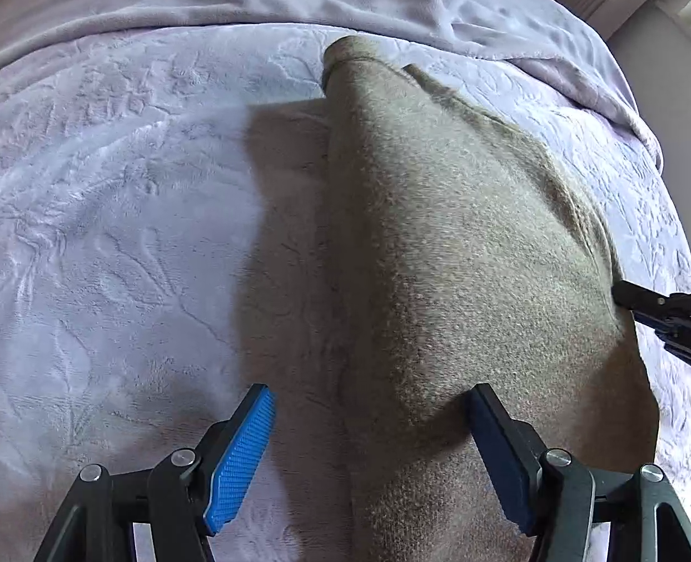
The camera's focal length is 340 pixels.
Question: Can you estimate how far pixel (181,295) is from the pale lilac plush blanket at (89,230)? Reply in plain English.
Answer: Straight line: 0.066 m.

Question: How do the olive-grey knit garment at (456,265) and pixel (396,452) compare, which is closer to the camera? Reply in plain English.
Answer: Pixel (396,452), I think.

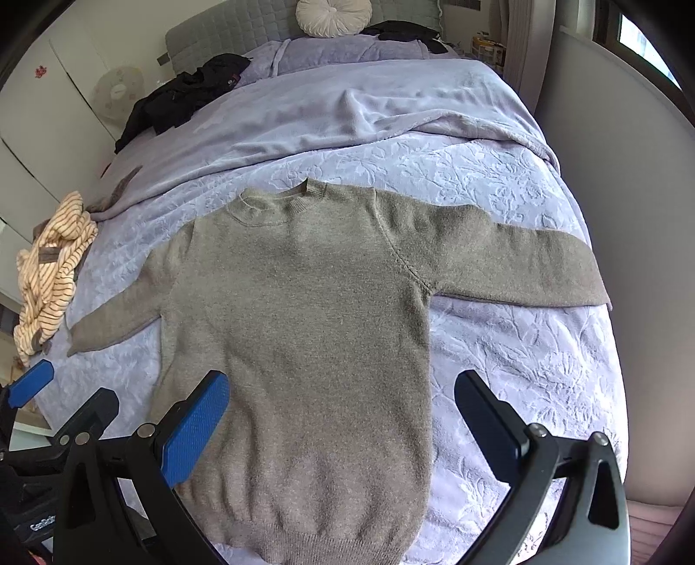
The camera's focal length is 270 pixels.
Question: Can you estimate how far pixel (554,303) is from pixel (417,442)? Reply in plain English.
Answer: Straight line: 0.253 m.

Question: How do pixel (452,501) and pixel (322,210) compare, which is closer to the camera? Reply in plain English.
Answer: Pixel (452,501), I think.

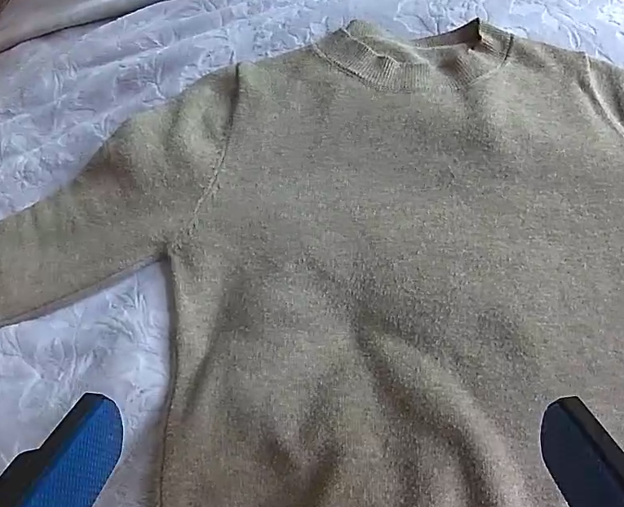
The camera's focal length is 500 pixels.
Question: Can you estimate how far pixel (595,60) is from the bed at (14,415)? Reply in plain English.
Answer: Straight line: 0.604 m.

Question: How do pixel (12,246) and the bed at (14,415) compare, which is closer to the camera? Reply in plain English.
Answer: The bed at (14,415), I think.

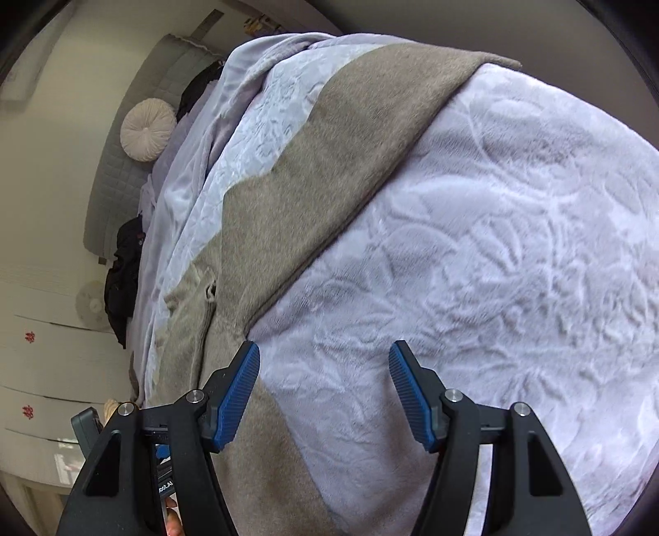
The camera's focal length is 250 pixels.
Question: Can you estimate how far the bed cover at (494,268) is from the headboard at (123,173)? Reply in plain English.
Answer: Straight line: 1.825 m.

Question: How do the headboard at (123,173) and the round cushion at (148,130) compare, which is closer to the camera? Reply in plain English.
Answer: The round cushion, I think.

